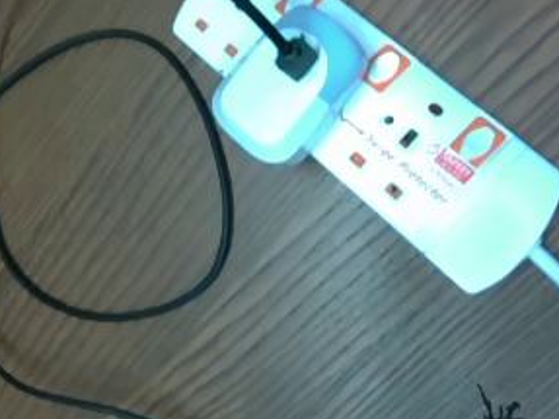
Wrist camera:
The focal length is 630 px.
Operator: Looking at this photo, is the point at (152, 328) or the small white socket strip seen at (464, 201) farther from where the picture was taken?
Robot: Comparing the small white socket strip seen at (464, 201) and the point at (152, 328), the more distant object is the point at (152, 328).
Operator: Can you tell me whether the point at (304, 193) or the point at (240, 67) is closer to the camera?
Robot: From the camera's viewpoint, the closer of the point at (304, 193) and the point at (240, 67) is the point at (240, 67).
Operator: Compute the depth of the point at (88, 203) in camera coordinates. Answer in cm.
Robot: The distance between the lens and the point at (88, 203) is 37.9 cm.
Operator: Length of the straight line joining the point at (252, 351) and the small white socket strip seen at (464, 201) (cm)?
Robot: distance from the point at (252, 351) to the small white socket strip seen at (464, 201) is roughly 13.8 cm
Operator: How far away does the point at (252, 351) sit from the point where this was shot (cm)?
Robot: The range from the camera to the point at (252, 351) is 35.0 cm.
